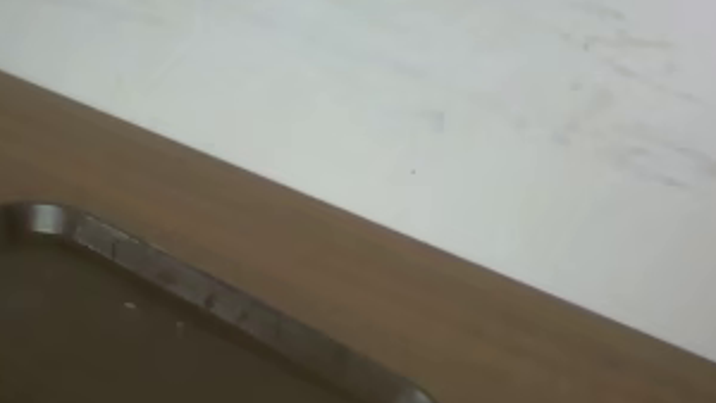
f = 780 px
The camera sees the spot at (352, 375) at a depth of 43 cm.
The spot at (392, 263) lies at a distance from the spot at (48, 82) of about 36 cm.
From where the picture was taken, the spot at (674, 215) is about 61 cm away.
By my estimate, the spot at (430, 53) is 61 cm from the camera.
From the lens, the spot at (471, 261) is about 65 cm away.
The 3D distance between the spot at (674, 215) and the spot at (430, 53) comes to 21 cm.
The distance of the spot at (471, 261) from the spot at (416, 361) is about 18 cm.
The estimated depth of the spot at (392, 263) from the camera is 60 cm.
